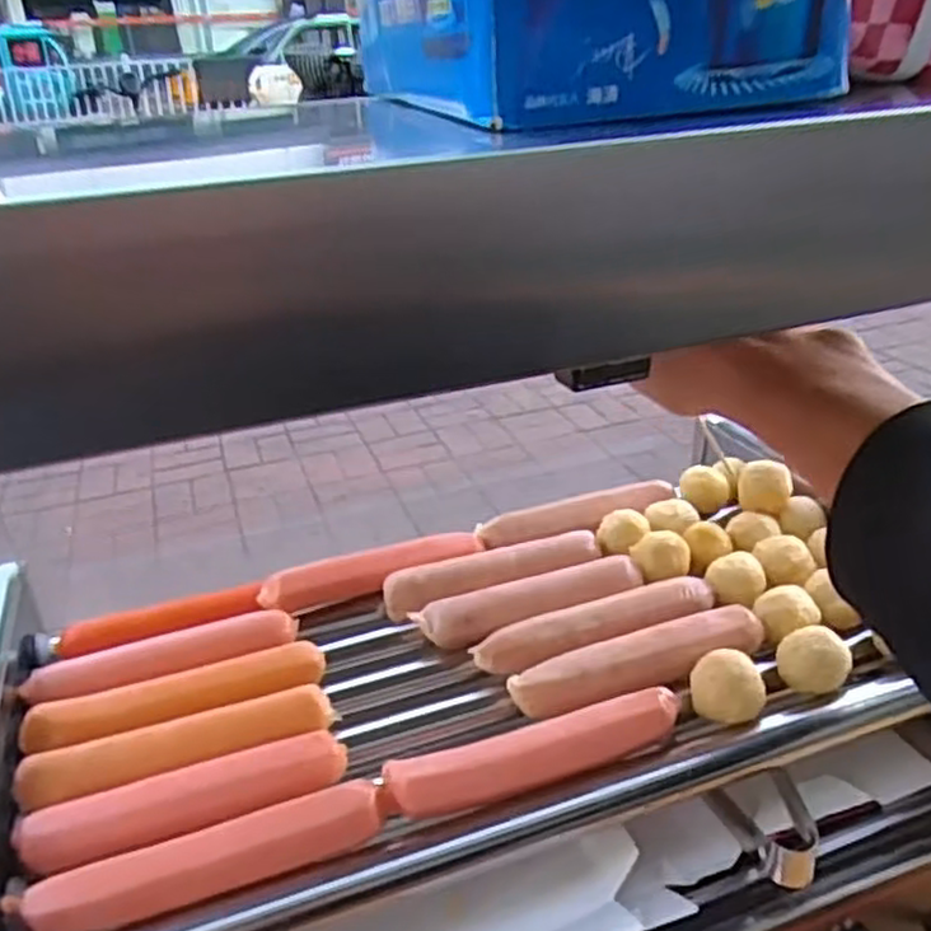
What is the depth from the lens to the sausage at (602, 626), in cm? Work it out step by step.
Opposite edges: (474, 663), (706, 585)
Actual size across the line of sight ≈ 13.1 cm
Size in pixels = √((706 − 474)² + (663 − 585)²) = 245 px
Focal length ≈ 870 px
Depth = focal length × actual size ÷ size in pixels = 870 × 13.1 ÷ 245 = 46.5 cm
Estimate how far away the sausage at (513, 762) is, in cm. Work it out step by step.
Opposite edges: (389, 797), (678, 715)
Actual size across the line of sight ≈ 13.4 cm
Size in pixels = √((678 − 389)² + (797 − 715)²) = 300 px
Depth = focal length × actual size ÷ size in pixels = 870 × 13.4 ÷ 300 = 38.9 cm
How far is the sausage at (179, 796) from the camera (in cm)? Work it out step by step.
Opposite edges: (16, 851), (346, 752)
Actual size across the line of sight ≈ 14.9 cm
Size in pixels = √((346 − 16)² + (851 − 752)²) = 345 px
Depth = focal length × actual size ÷ size in pixels = 870 × 14.9 ÷ 345 = 37.6 cm
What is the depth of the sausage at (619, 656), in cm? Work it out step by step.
Opposite edges: (511, 700), (761, 626)
Actual size across the line of sight ≈ 13.0 cm
Size in pixels = √((761 − 511)² + (700 − 626)²) = 261 px
Depth = focal length × actual size ÷ size in pixels = 870 × 13.0 ÷ 261 = 43.3 cm
